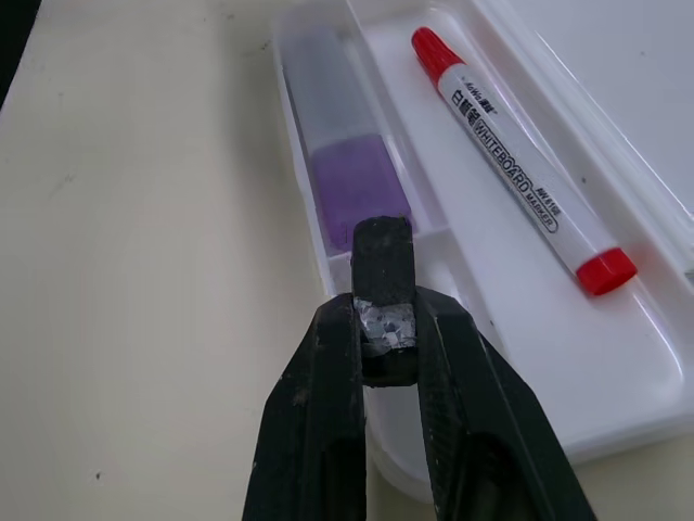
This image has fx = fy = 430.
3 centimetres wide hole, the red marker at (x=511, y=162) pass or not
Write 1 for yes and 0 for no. 1
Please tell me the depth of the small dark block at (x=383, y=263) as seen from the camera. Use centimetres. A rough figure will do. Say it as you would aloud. Ten centimetres
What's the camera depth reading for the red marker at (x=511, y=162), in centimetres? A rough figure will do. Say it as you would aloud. Fifteen centimetres
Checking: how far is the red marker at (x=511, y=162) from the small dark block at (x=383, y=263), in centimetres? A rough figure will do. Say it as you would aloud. Eight centimetres
